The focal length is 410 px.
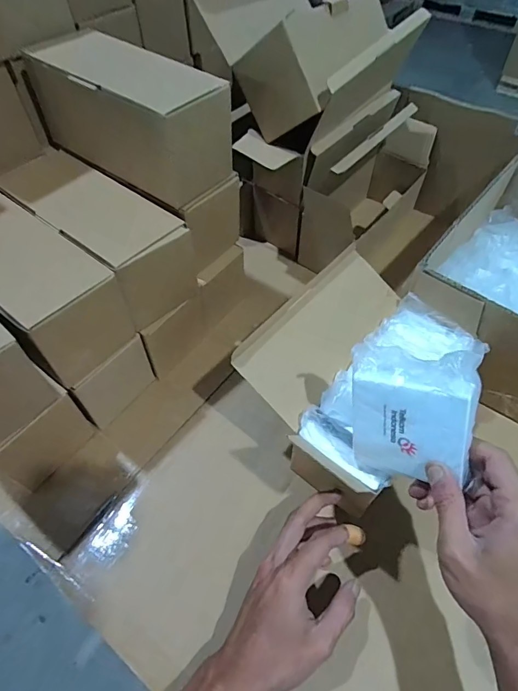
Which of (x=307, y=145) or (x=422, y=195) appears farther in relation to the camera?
(x=422, y=195)

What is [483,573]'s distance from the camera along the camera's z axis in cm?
26.4

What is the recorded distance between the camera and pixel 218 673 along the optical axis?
0.32 metres

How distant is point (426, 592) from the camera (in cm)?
39.0

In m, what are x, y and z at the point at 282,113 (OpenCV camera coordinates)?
(0.028, -0.276, 0.483)

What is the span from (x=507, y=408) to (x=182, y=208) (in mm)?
439

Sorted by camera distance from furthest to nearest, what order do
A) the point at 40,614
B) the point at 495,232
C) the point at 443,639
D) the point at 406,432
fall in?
the point at 40,614
the point at 495,232
the point at 443,639
the point at 406,432

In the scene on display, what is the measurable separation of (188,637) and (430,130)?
2.388 feet

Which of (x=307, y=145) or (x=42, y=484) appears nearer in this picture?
(x=42, y=484)

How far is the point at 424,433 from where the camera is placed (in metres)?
0.31

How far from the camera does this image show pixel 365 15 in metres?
0.50

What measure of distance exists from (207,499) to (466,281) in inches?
16.82

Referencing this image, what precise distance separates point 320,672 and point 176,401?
1.012 ft

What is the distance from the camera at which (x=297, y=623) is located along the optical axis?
1.049 feet

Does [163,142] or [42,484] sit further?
[42,484]

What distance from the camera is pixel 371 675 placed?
0.35 meters

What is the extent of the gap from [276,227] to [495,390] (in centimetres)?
39.2

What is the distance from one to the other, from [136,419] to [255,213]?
0.39 metres

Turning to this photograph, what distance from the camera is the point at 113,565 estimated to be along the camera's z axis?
407mm

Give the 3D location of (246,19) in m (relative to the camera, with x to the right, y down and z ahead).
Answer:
(-0.016, -0.416, 0.519)

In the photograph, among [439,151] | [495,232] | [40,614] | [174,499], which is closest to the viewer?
[174,499]

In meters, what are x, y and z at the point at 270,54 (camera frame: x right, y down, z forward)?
(0.013, -0.321, 0.447)

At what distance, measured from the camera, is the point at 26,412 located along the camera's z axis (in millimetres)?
374
